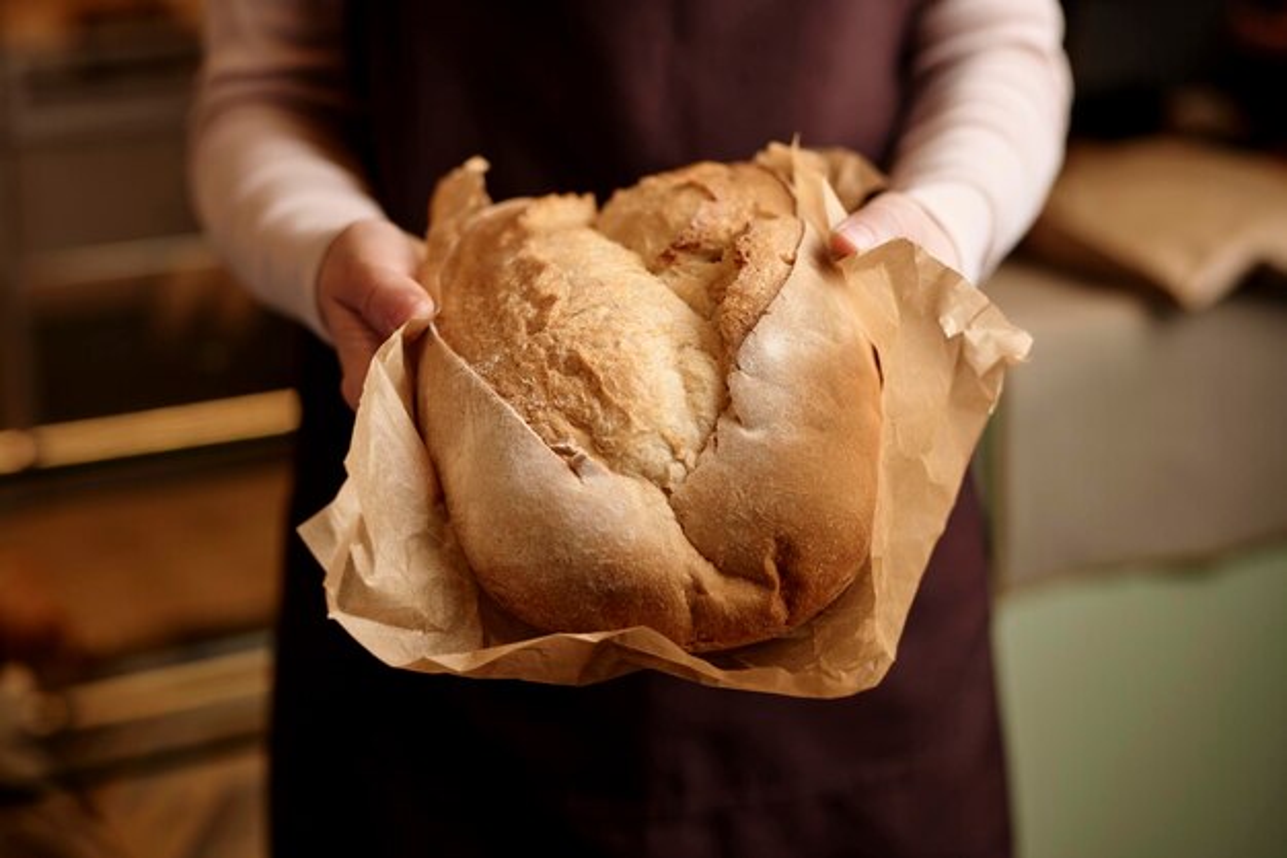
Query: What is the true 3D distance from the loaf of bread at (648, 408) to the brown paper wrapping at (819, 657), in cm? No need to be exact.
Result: 14 cm.
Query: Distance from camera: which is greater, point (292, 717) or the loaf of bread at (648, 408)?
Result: Point (292, 717).
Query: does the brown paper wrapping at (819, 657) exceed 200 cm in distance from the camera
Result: Nope.
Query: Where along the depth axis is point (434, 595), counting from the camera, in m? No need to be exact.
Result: 1.05 m.
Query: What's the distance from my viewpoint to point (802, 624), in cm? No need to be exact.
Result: 106 cm.
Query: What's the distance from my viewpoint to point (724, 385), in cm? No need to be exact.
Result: 104 cm.
